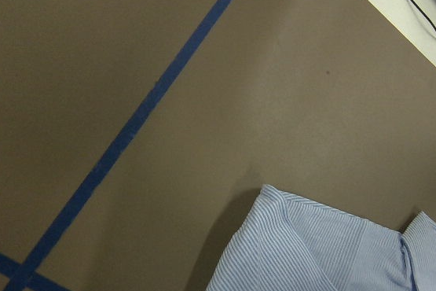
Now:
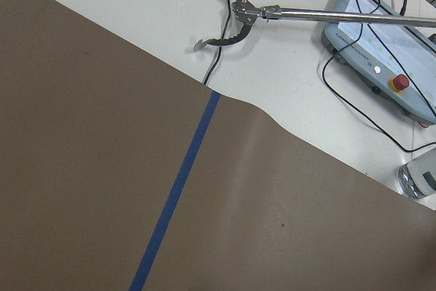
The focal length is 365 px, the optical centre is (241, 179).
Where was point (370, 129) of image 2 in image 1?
[432, 40]
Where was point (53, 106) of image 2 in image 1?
out of view
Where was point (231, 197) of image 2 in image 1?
[279, 30]
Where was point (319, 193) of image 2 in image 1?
[372, 58]
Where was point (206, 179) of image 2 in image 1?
[256, 3]
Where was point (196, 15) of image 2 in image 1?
out of view
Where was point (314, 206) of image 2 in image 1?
[364, 69]
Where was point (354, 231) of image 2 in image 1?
[401, 108]
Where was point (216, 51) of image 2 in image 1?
out of view
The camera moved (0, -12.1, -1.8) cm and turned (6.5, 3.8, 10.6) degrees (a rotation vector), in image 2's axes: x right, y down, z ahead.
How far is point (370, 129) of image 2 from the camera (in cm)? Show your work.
Same point in image 1: (432, 40)
Lens distortion: small
Corrected for the turn = (432, 40) rotated by (-6.5, -3.8, -10.6) degrees = (373, 61)
Shift in y = 61 - 129 = -68 px
Pixels from centre = 61 - 179 = -118 px
Depth = (focal length × move down - pixels from centre × move ahead) / shift = (365 × (-12.1) - (-118) × (-1.8)) / (-68) = (-4416.5 - 212.4) / (-68) = -4628.9 / (-68) = 68.1 cm
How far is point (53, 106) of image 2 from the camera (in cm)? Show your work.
Same point in image 1: out of view, so can't triangulate
Estimated depth ≈ 32.8 cm
